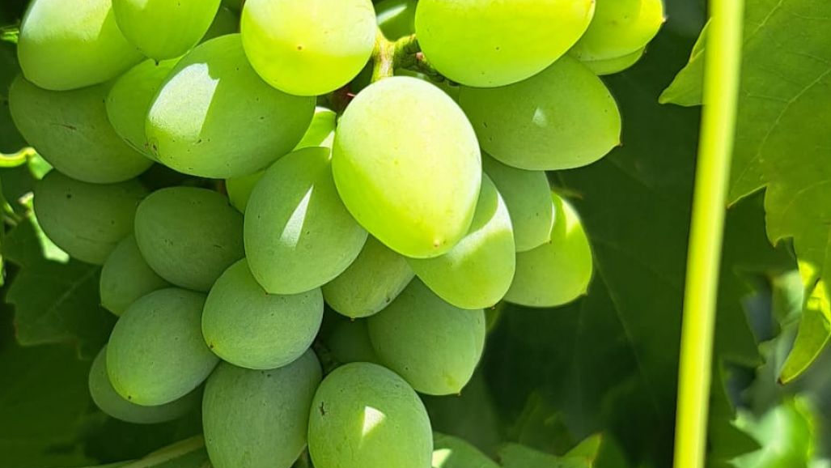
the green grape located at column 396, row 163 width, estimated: 2.1 centimetres.
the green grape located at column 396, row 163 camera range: 23.1 centimetres.
